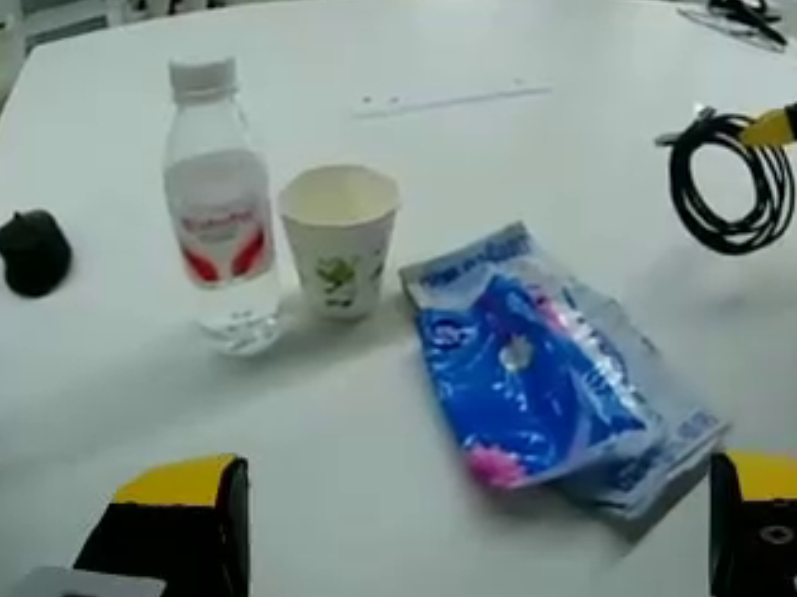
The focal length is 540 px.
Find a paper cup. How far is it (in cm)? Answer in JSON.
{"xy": [345, 249], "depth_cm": 29.6}
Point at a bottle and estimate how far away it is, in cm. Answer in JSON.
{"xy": [216, 178], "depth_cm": 23.2}
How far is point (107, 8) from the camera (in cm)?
178.0
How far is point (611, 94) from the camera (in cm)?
75.7
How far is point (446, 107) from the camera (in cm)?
63.4
